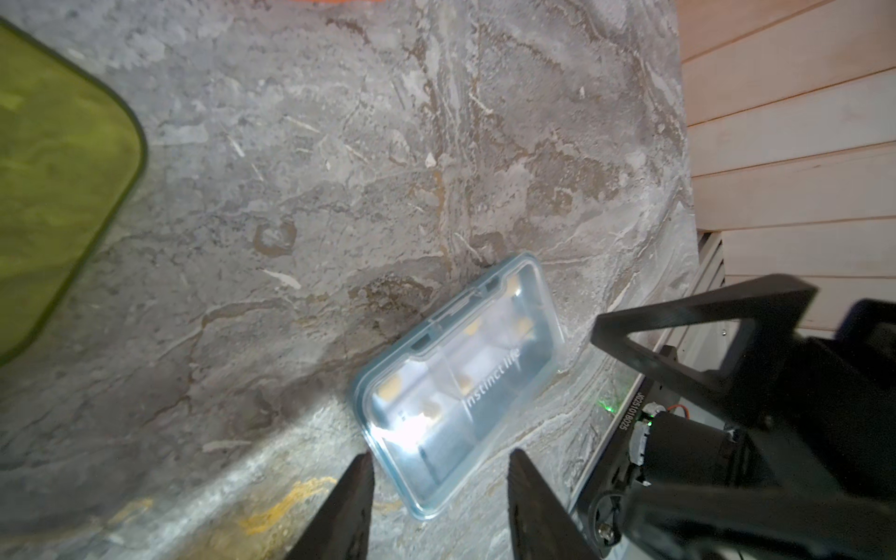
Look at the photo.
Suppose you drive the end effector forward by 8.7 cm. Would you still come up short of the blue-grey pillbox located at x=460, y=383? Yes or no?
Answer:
no
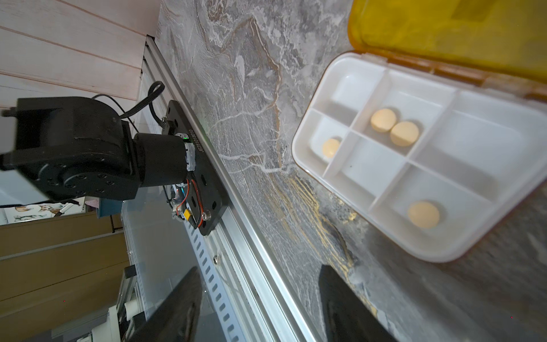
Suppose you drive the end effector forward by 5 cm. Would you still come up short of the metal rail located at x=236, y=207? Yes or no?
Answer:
yes
